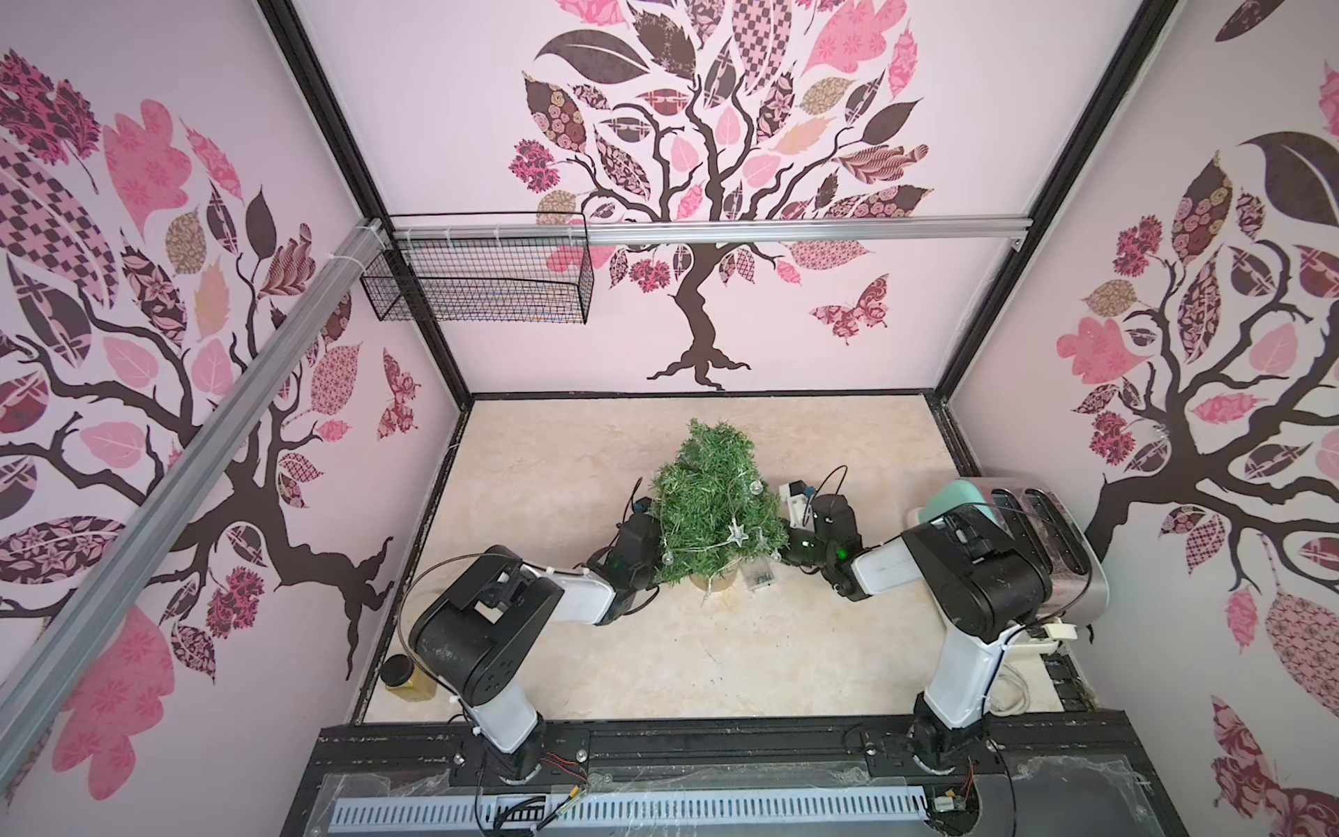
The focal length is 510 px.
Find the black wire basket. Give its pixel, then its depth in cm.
(551, 281), 82.9 cm
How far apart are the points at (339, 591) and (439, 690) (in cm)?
23.0
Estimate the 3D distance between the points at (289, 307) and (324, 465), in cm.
23.9
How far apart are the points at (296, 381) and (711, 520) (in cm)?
63.7
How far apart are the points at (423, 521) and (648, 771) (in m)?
0.678
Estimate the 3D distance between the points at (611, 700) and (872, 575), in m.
0.453
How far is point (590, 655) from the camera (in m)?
0.855
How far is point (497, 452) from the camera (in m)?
1.148
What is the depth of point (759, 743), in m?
0.772
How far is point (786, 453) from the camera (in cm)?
112.4
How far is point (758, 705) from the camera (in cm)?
80.0
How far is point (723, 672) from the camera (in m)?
0.833
